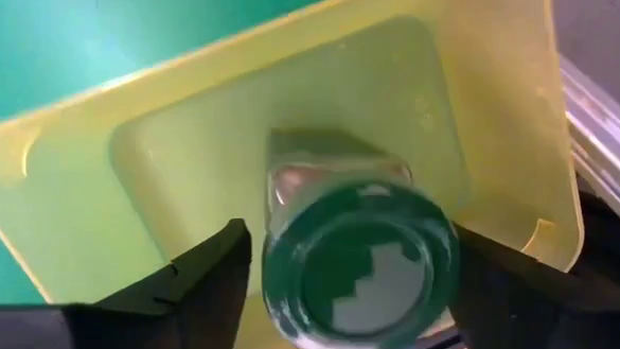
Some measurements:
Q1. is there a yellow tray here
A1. yes

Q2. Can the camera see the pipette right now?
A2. no

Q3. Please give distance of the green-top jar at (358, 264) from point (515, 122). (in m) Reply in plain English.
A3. Roughly 0.111m.

